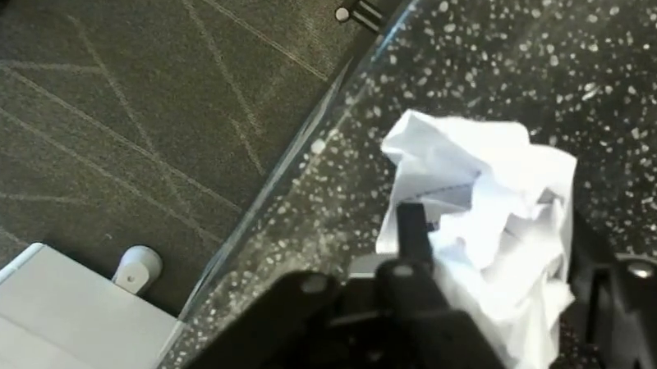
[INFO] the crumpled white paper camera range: 6 inches
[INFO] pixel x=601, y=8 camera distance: 6 inches
